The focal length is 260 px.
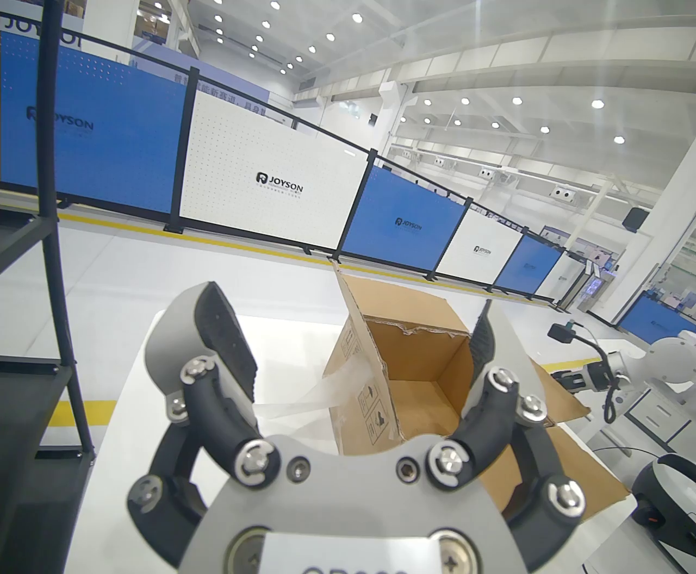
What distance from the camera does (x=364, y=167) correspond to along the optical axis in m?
2.481

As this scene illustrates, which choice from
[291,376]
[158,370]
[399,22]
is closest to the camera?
[158,370]

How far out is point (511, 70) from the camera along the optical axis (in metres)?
5.602

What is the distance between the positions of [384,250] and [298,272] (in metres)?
1.211

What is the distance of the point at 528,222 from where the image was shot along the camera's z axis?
7280 millimetres

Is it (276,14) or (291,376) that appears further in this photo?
(276,14)

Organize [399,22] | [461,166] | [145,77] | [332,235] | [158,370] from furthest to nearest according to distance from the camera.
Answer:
[461,166] > [399,22] > [332,235] > [145,77] > [158,370]

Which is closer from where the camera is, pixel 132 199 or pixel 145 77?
pixel 145 77

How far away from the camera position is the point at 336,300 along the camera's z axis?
217.5 cm

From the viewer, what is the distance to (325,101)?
7.342 metres

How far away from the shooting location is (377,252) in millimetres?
3121

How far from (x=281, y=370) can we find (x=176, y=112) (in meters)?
2.182

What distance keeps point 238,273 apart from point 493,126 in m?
8.465

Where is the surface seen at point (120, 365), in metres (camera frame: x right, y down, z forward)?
(-0.962, 0.317, 1.015)

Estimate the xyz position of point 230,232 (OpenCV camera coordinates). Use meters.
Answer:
(-1.138, -0.506, 2.360)

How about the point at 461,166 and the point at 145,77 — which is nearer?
the point at 145,77

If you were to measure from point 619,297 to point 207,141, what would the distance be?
8427 mm

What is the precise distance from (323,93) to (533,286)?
7.485m

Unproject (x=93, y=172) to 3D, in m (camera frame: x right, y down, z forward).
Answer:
(-1.884, -0.833, 1.739)

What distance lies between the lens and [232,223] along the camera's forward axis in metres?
2.323

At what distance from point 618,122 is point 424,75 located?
468.4cm

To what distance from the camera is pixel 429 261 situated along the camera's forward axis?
3522 mm

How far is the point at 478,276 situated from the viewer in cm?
412.1
